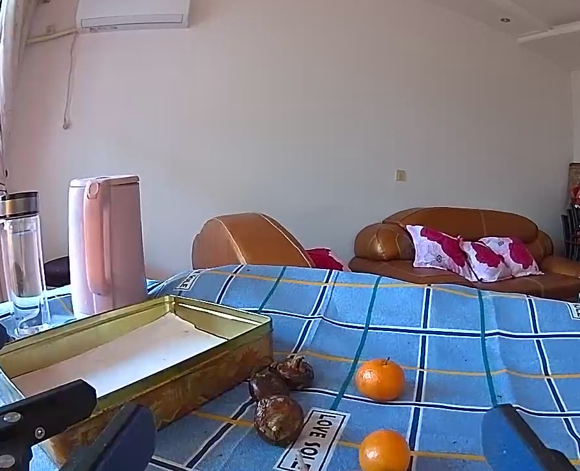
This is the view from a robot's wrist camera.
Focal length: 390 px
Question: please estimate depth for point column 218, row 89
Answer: 259.8 cm

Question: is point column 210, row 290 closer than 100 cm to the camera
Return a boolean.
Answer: true

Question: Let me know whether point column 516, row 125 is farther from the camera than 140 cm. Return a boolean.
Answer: true

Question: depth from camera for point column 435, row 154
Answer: 316.0 cm

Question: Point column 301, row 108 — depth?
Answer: 279.1 cm

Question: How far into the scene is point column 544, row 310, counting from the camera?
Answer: 45.1 cm

